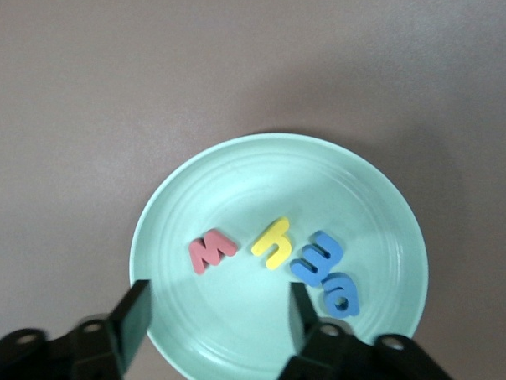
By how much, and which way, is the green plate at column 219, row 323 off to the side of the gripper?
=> left by 0.6 centimeters
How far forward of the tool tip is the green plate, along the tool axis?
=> around 8.2 centimeters
